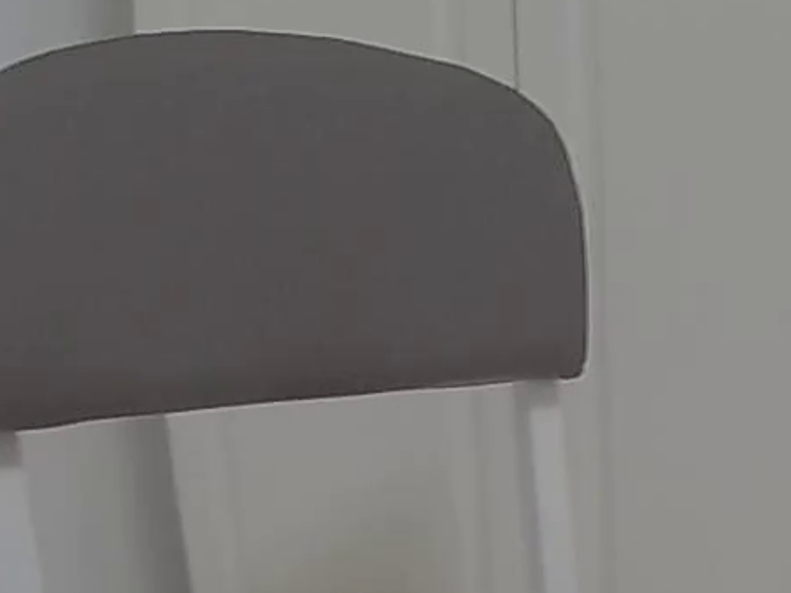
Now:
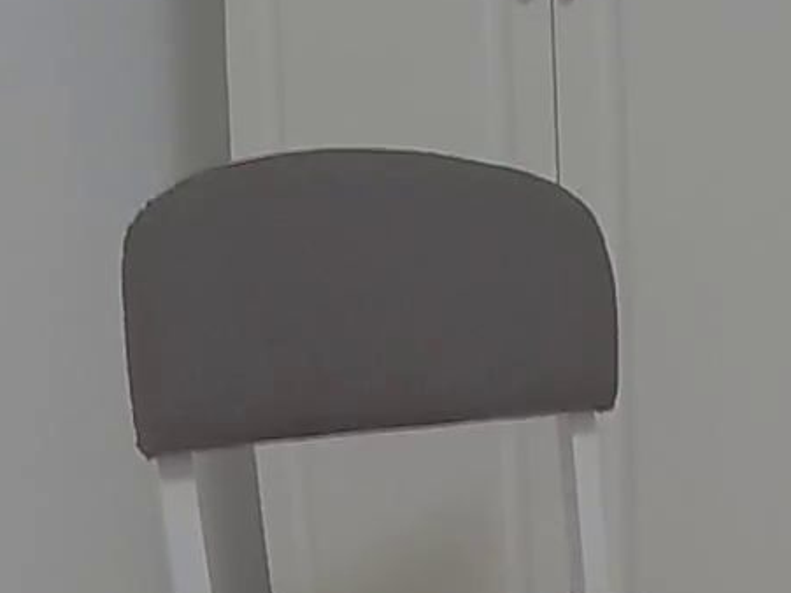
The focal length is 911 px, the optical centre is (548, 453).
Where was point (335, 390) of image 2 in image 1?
[209, 349]
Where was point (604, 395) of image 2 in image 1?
[568, 357]
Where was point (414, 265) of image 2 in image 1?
[318, 185]
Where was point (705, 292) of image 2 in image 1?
[697, 240]
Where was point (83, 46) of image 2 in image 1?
out of view
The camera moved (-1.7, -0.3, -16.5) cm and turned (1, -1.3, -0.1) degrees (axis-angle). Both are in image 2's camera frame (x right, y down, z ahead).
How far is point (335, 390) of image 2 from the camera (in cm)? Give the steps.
In image 1: (209, 349)
Lens distortion: too large to triangulate
Estimated depth ≈ 62.2 cm
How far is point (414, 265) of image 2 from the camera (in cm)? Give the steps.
In image 1: (318, 185)
Lens distortion: too large to triangulate
Estimated depth ≈ 64.9 cm
